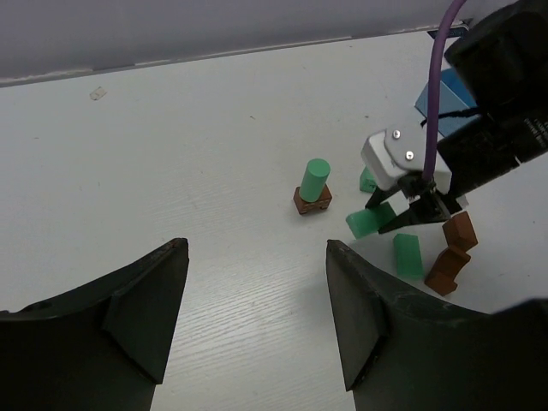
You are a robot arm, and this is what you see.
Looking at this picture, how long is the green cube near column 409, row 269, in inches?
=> ~2.5 in
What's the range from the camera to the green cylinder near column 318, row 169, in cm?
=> ~41.6 cm
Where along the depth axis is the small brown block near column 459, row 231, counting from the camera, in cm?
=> ~45.8 cm
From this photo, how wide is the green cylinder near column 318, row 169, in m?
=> ~0.029 m
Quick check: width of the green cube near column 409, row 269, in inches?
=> ~1.3 in
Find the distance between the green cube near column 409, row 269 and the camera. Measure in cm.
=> ~44.0 cm
